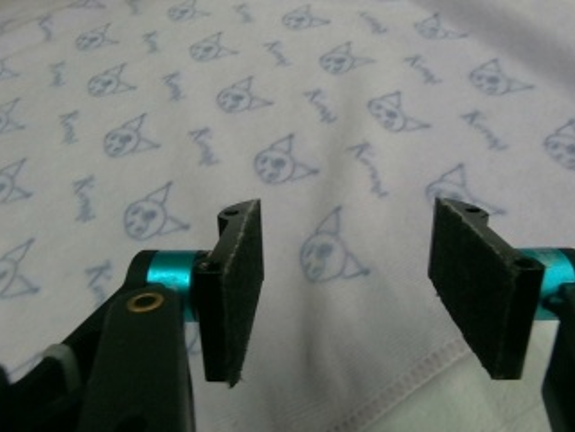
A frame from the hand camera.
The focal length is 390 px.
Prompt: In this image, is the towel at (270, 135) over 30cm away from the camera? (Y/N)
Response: N

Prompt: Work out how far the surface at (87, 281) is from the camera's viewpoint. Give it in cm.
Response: 15.2cm

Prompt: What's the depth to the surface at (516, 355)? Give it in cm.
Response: 6.8cm

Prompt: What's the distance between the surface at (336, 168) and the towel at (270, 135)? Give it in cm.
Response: 3.8cm

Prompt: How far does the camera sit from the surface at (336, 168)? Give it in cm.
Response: 16.9cm

